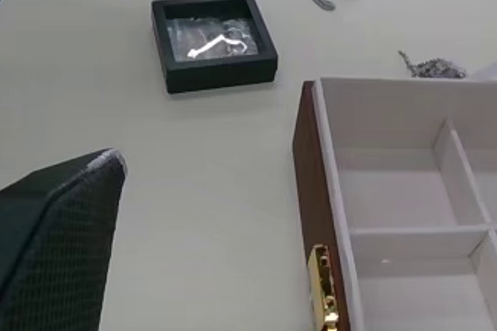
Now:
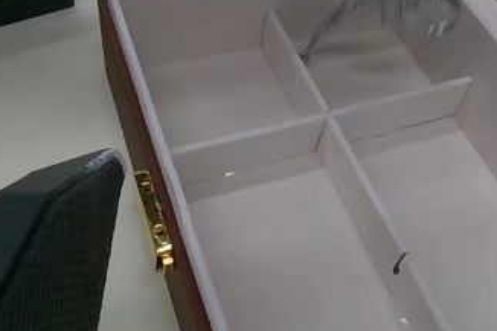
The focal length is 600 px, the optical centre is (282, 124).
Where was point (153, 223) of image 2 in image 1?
[325, 294]
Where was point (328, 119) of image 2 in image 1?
[489, 231]
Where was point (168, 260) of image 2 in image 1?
[332, 329]
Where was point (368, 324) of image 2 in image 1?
out of view
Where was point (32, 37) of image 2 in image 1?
[237, 103]
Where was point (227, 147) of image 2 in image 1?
[393, 237]
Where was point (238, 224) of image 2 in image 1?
[389, 310]
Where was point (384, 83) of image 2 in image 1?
out of view
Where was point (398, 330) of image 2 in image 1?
out of view
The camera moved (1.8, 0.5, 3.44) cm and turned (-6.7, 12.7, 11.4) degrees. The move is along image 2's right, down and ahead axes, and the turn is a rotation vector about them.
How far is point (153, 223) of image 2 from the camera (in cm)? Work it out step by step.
In image 1: (325, 294)
Lens distortion: small
Corrected for the turn = (325, 294) rotated by (6.7, -12.7, -11.4) degrees = (218, 222)
Parallax in x = 218 - 153 = 65 px
Pixels from centre = 218 - 282 = -64 px
Depth = (focal length * move right - pixels from centre * move ahead) / parallax = (600 * 1.8 - (-64) * 3.44) / 65 = (1080 - (-220.16)) / 65 = 1300.16 / 65 = 20.0 cm
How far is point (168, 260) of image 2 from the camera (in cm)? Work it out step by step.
In image 1: (332, 329)
Lens distortion: small
Corrected for the turn = (332, 329) rotated by (6.7, -12.7, -11.4) degrees = (231, 253)
Parallax in x = 231 - 168 = 63 px
Pixels from centre = 231 - 282 = -51 px
Depth = (focal length * move right - pixels from centre * move ahead) / parallax = (600 * 1.8 - (-51) * 3.44) / 63 = (1080 - (-175.44)) / 63 = 1255.44 / 63 = 19.9 cm
